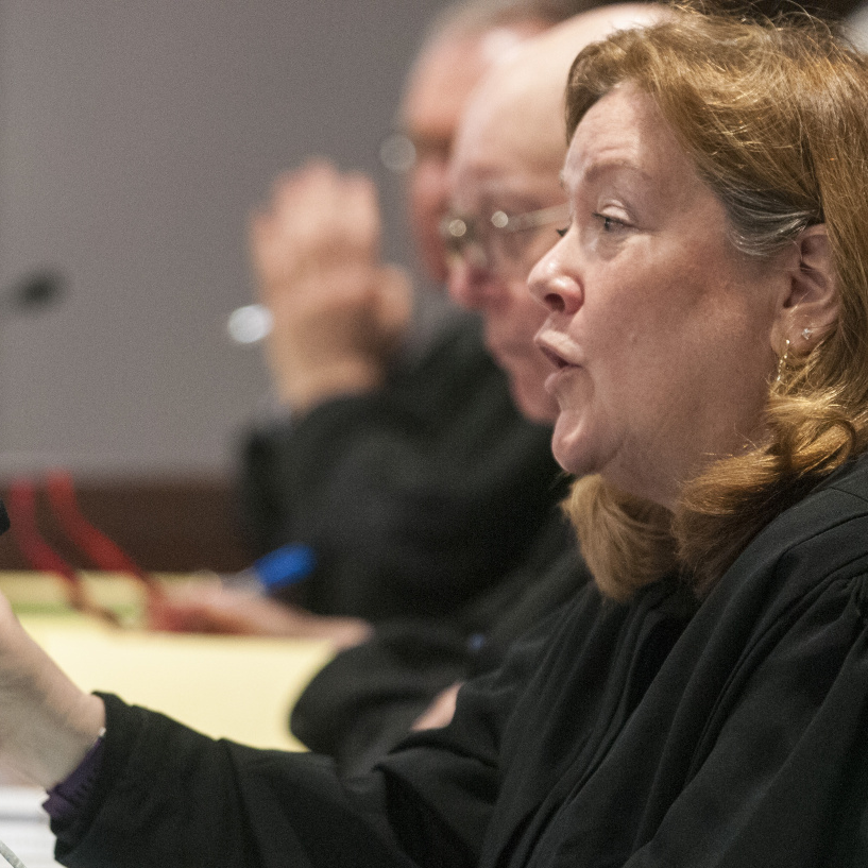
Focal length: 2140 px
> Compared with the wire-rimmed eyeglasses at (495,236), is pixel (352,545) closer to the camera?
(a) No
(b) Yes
(a) No
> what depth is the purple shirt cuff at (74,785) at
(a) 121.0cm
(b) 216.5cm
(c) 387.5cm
(a) 121.0cm
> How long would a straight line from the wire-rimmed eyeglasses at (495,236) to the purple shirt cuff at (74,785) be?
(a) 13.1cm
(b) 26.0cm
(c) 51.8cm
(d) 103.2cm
(c) 51.8cm
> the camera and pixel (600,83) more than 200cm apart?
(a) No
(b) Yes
(a) No
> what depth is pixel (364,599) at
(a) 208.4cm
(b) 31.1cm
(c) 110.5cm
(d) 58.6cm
(a) 208.4cm
